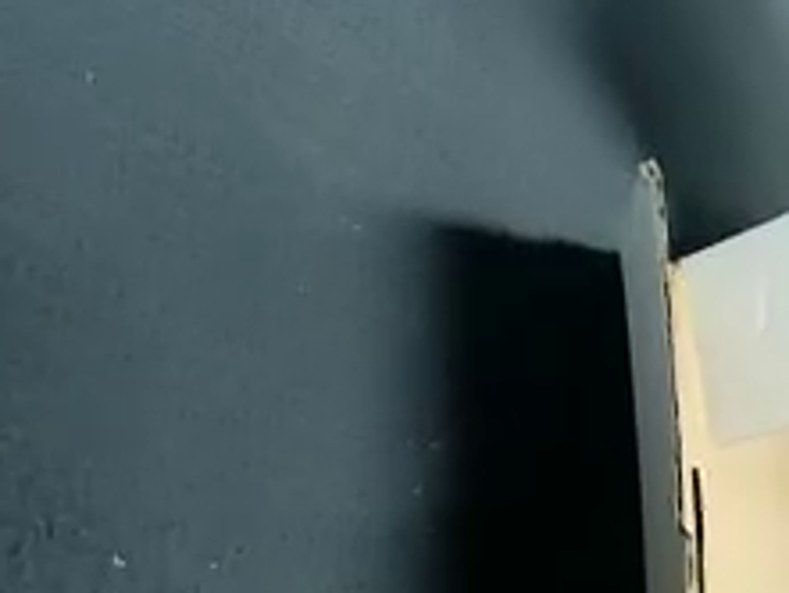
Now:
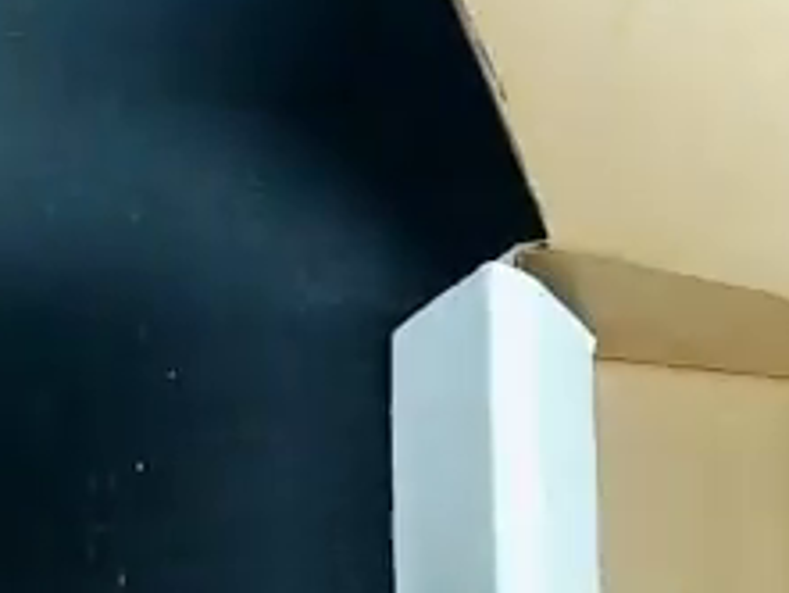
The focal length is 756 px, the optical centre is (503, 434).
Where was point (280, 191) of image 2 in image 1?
[607, 142]
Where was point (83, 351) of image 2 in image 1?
[531, 247]
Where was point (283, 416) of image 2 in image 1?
[629, 308]
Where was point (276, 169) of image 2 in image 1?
[603, 125]
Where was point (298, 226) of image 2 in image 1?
[618, 171]
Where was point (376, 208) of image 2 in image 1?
[646, 164]
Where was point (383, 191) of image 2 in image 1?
[647, 152]
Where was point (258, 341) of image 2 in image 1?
[613, 252]
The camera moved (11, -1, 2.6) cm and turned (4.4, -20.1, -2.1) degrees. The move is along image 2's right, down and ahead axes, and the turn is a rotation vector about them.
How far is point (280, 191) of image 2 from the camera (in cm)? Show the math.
In image 1: (607, 142)
Lens distortion: too large to triangulate
Depth ≈ 11.2 cm
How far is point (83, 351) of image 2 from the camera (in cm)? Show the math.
In image 1: (531, 247)
Lens distortion: too large to triangulate
Depth ≈ 9.6 cm
